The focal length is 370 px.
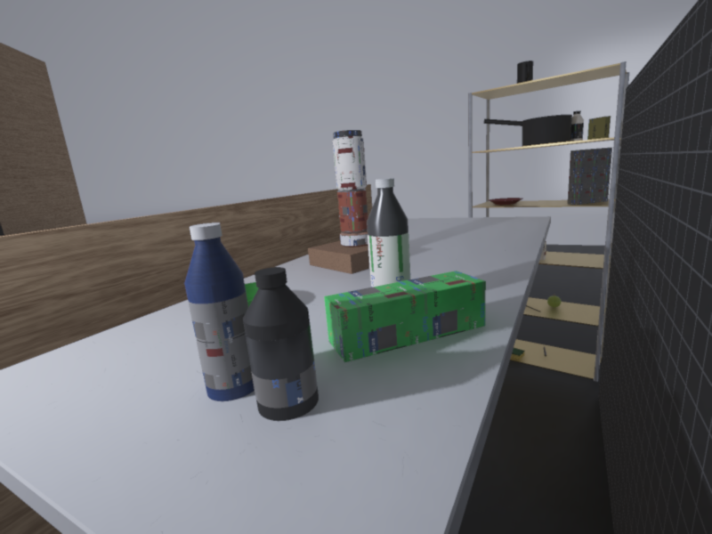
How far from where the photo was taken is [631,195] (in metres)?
1.051

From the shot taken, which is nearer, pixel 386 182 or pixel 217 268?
pixel 217 268

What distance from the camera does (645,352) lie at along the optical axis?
76.5 centimetres

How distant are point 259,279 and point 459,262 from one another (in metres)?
0.657

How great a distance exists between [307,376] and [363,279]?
0.475 metres

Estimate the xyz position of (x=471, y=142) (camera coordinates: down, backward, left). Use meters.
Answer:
(-0.594, -1.775, -0.551)

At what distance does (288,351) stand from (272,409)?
6.5 cm

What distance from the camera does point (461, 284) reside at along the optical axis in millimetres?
517

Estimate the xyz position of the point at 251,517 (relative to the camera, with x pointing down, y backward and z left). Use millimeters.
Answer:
(178, -264, 74)

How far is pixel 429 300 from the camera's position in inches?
19.54

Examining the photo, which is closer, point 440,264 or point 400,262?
point 400,262

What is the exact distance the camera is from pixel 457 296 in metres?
0.512

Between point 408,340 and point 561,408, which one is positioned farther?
point 561,408

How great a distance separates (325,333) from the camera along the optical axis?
562 millimetres

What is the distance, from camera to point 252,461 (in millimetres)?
317

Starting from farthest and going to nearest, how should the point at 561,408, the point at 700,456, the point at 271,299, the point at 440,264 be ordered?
the point at 561,408, the point at 440,264, the point at 700,456, the point at 271,299

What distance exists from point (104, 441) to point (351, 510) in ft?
0.842

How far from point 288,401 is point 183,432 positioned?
10.7cm

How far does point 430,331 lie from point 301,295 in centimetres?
32.4

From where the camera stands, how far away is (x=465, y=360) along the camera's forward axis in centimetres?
45.2

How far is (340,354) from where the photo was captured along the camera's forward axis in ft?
1.583

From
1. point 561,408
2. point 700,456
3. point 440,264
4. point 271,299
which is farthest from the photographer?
point 561,408

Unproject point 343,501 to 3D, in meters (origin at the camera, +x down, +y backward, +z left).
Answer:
(0.171, -0.270, 0.009)
